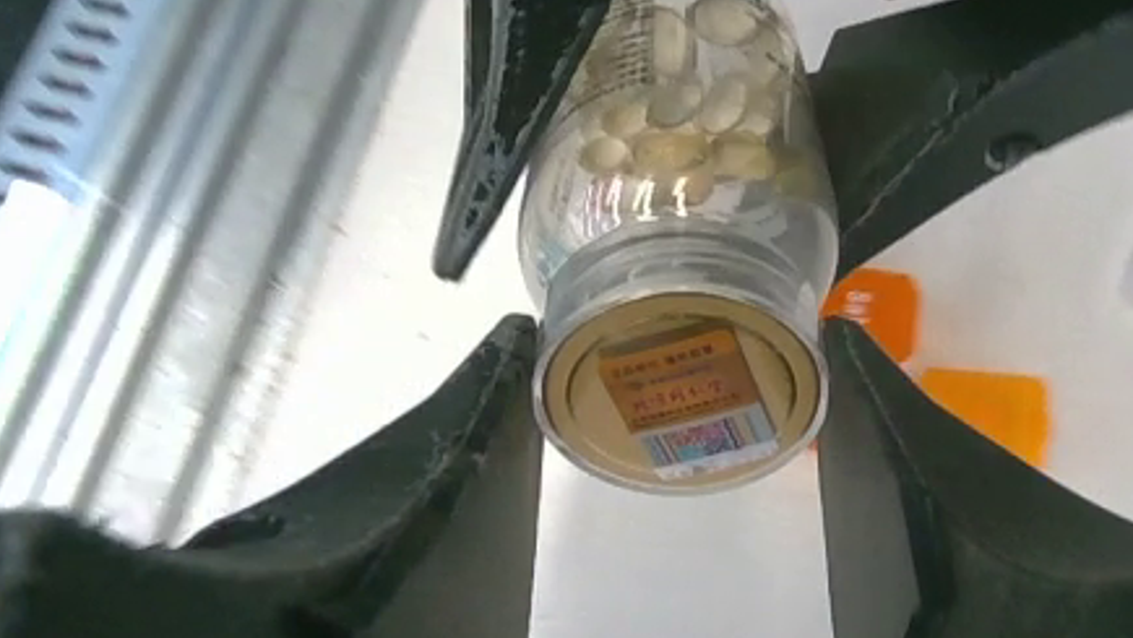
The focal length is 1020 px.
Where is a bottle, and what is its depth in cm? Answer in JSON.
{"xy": [678, 222], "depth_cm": 13.6}
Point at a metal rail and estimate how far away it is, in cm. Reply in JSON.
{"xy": [82, 352], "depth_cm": 32.9}
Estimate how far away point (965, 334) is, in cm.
34.1
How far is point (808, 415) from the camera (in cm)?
13.6
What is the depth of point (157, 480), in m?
0.319
